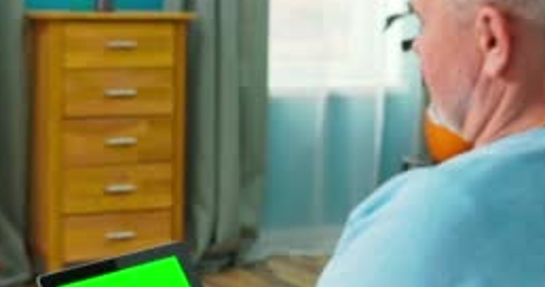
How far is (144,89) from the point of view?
3.86 meters

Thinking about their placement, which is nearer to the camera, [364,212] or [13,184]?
[364,212]

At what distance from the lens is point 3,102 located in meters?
3.88

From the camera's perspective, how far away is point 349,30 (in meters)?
4.64

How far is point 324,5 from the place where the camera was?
4.58 meters

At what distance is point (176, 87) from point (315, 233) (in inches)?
41.6

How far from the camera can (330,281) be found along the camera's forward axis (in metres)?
1.00

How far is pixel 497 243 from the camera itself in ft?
3.14

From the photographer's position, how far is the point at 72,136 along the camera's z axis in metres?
3.77

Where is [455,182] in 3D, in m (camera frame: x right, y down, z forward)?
(0.15, 0.03, 0.97)

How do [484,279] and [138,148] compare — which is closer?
[484,279]

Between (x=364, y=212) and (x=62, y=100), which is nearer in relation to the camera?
(x=364, y=212)

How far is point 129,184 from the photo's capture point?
3.87m

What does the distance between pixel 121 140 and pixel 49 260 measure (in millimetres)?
452

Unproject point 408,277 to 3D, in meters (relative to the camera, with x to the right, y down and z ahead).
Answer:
(0.11, 0.11, 0.94)

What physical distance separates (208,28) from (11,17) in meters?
0.68

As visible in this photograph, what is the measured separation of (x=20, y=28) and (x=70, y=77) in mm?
273

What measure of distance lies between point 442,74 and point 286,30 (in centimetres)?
342

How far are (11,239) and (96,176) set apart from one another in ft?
1.24

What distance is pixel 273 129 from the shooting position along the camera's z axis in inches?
180

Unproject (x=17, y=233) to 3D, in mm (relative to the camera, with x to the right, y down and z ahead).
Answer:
(-848, 299, 3929)
